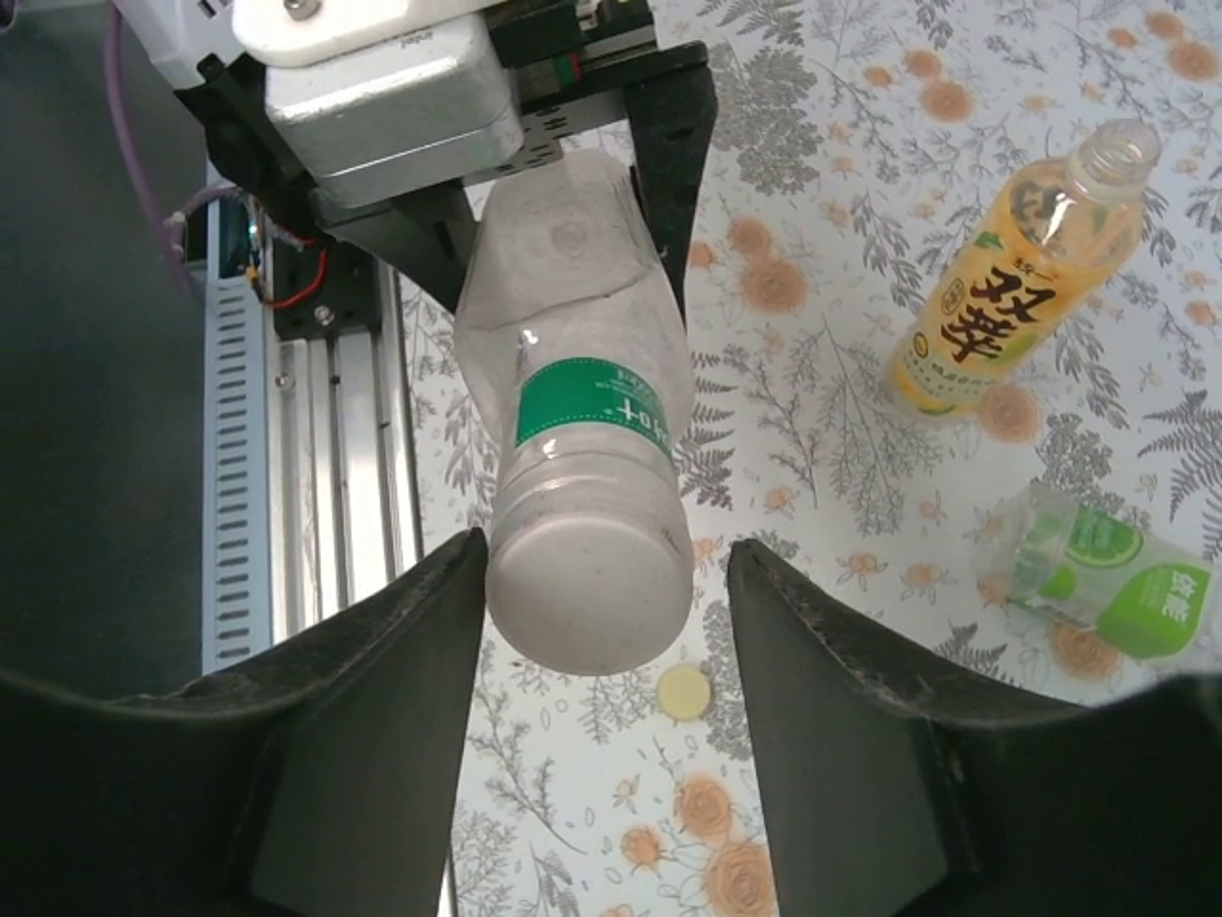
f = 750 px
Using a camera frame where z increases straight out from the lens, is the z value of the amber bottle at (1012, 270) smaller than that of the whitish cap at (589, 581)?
no
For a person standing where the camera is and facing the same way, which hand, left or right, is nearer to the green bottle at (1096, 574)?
right
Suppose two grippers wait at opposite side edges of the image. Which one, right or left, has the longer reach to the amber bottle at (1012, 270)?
left
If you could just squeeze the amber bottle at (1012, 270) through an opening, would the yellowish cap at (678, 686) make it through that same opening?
yes
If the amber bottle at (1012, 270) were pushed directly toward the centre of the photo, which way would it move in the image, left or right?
left
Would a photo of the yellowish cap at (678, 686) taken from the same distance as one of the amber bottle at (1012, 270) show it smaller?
yes
